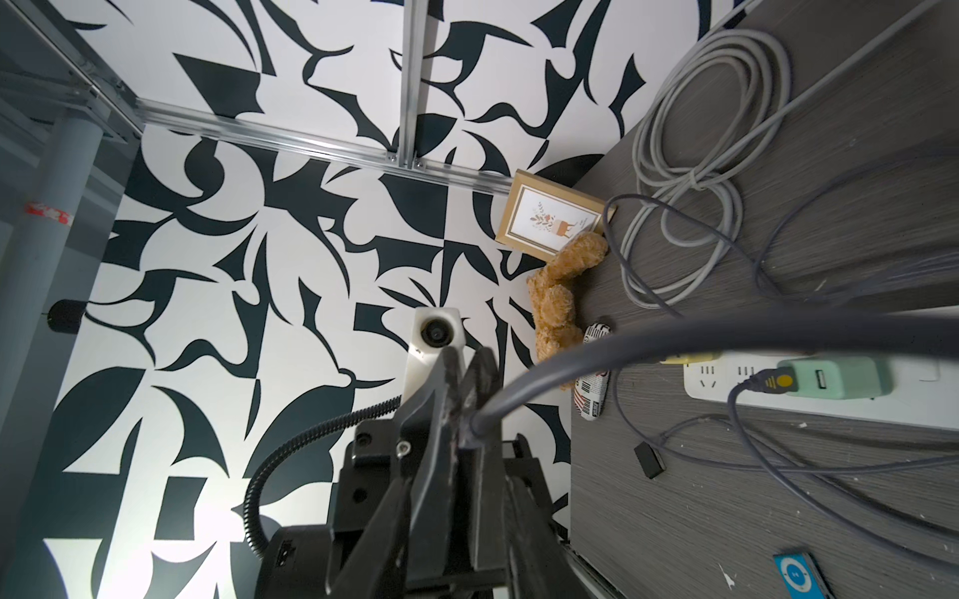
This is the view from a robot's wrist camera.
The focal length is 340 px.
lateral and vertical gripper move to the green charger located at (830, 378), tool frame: Right 0.256 m / down 0.061 m.
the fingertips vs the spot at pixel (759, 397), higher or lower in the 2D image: Lower.
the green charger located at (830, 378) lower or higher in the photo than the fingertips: Higher.
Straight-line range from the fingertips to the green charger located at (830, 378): 0.292 m.
